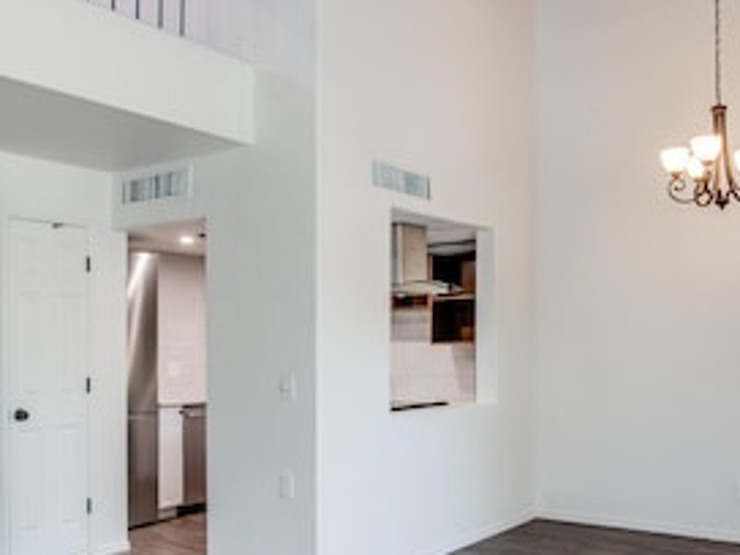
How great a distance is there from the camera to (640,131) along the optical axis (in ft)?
21.1

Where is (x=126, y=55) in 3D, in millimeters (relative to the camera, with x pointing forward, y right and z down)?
(4235, -1165, -1049)

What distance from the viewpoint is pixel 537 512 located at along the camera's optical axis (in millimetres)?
6654

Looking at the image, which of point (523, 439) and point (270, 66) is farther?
point (523, 439)

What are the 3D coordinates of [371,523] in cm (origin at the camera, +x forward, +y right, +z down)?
(494, 1, 143)

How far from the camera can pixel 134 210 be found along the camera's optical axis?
5547 millimetres

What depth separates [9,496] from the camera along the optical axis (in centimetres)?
501

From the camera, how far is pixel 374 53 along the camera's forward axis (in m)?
5.16

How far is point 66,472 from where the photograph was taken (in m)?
5.33

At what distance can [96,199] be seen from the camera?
561 cm

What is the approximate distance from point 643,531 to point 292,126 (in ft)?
12.6

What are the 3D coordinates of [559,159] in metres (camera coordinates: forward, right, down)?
(6.76, 1.45, -0.89)

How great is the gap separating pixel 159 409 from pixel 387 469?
86.6 inches

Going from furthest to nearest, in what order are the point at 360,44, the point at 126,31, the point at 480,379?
1. the point at 480,379
2. the point at 360,44
3. the point at 126,31

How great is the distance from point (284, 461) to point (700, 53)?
4078 millimetres

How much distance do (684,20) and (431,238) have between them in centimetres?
235

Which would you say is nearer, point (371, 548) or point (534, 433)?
point (371, 548)

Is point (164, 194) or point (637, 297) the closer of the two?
point (164, 194)

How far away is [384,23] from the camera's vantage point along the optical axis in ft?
17.3

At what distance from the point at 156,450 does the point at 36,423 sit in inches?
56.2

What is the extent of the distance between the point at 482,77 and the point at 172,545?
3.88m

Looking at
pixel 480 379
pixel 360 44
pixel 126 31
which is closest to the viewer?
pixel 126 31

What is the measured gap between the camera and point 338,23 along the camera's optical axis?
4902 mm
